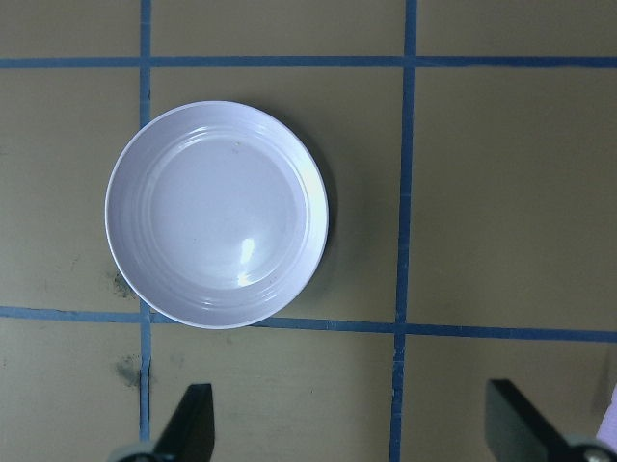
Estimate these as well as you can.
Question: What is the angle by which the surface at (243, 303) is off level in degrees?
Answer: Roughly 37°.

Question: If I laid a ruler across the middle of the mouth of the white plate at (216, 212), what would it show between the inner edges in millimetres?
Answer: Roughly 191 millimetres.

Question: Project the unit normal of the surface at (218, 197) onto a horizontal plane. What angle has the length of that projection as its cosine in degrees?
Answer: Roughly 89°.

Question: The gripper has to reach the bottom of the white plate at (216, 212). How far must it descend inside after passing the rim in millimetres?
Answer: Roughly 22 millimetres.

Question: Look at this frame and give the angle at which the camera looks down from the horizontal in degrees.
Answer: Roughly 83°.

